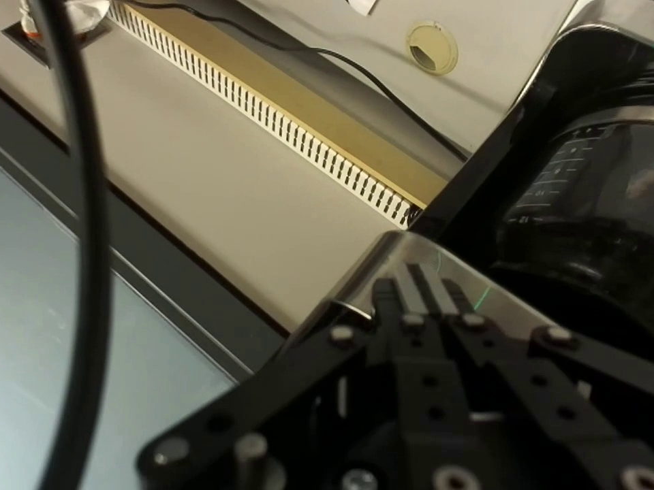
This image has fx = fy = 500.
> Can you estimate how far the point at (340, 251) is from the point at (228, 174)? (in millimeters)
~200 mm
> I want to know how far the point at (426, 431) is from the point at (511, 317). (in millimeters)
~124 mm
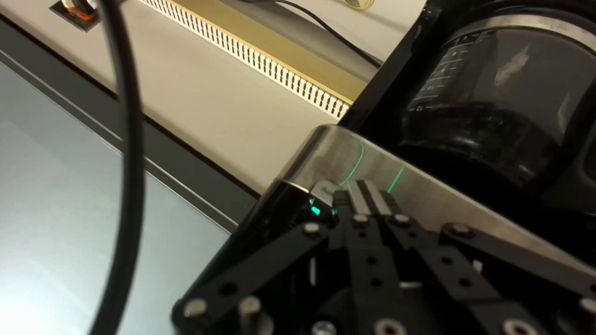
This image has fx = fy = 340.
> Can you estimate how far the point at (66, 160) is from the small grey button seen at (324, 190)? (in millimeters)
~789 mm
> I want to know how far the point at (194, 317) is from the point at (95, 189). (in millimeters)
~773 mm
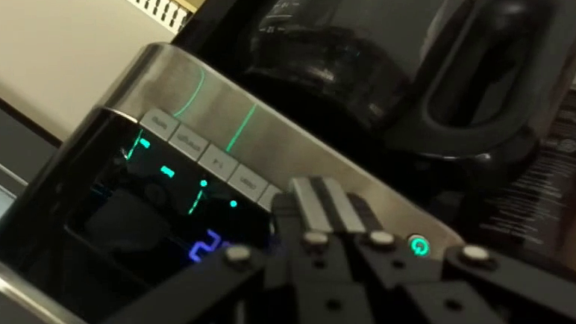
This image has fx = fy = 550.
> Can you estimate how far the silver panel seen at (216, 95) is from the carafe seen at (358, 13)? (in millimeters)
~114 mm
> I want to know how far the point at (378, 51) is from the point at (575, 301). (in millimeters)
~223 mm
